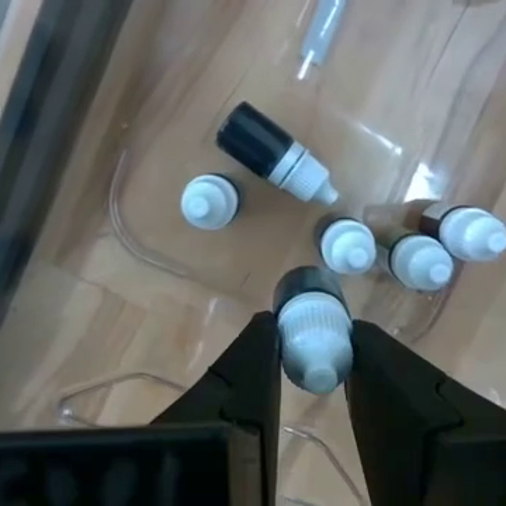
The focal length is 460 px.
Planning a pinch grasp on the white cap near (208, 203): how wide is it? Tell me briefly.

Maybe 1.9 centimeters.

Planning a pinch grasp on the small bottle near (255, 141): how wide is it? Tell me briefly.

Maybe 1.7 centimeters.

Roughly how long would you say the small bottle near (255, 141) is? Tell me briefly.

Around 5.0 centimeters, longest side.

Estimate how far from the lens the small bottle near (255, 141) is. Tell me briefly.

Maybe 16.0 centimeters.

